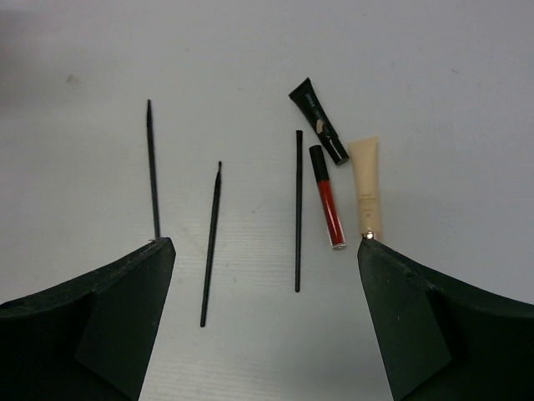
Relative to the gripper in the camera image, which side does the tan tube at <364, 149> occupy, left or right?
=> Right.
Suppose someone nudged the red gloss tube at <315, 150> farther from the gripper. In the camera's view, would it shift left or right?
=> Right.
